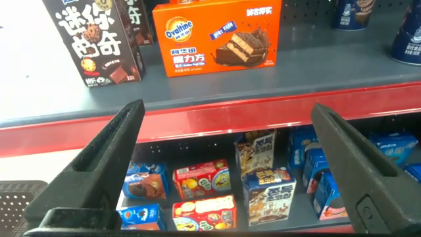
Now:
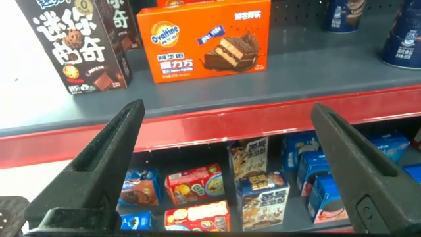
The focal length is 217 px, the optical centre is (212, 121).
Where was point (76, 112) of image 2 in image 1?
[91, 103]
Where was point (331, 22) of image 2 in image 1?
[340, 19]
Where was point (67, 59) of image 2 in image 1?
[85, 53]
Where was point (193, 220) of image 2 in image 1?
[200, 213]
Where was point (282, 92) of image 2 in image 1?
[291, 86]
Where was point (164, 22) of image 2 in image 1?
[178, 18]
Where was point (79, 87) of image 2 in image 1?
[96, 80]
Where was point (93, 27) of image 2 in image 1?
[111, 22]
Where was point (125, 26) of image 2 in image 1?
[138, 23]
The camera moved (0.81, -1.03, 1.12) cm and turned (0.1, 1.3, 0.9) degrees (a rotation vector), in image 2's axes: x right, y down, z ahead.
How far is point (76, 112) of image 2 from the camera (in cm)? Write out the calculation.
Same point in image 1: (91, 103)
Lens distortion: small
Corrected for the turn = (91, 103) rotated by (-0.1, -1.3, -0.9) degrees = (84, 105)
Shift in x = 84 - 76 = 8 px, too small to triangulate
Estimated depth ≈ 29.5 cm
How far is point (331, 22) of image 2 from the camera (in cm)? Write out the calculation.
Same point in image 1: (340, 19)
Lens distortion: small
Corrected for the turn = (340, 19) rotated by (-0.1, -1.3, -0.9) degrees = (332, 19)
Shift in y = 19 - 22 = -3 px, too small to triangulate
Estimated depth ≈ 43.9 cm
